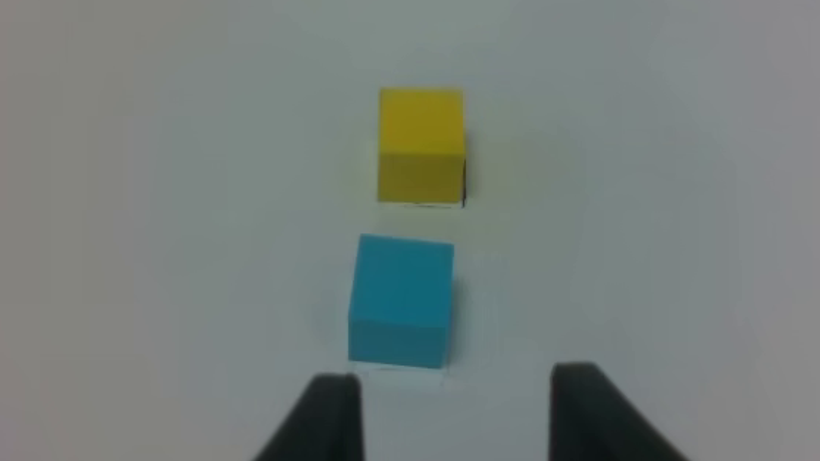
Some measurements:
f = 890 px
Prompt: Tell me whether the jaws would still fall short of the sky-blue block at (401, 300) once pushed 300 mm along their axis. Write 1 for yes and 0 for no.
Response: 0

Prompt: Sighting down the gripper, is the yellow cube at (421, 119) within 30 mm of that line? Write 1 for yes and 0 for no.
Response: 0

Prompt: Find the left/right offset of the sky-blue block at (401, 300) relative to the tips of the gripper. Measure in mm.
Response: Left by 3 mm

